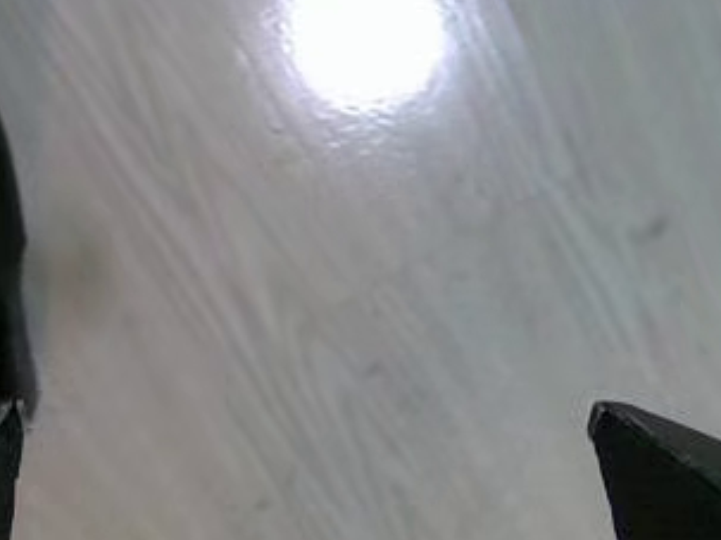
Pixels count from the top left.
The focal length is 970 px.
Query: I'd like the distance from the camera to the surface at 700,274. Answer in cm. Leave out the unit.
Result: 54.7
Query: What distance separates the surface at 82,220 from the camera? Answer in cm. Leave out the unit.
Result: 47.7
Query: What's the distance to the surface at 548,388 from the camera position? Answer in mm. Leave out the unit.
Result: 542
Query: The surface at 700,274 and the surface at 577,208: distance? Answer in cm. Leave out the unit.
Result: 8.0
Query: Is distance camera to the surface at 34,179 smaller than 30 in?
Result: yes
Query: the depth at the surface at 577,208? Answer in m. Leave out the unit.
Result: 0.527
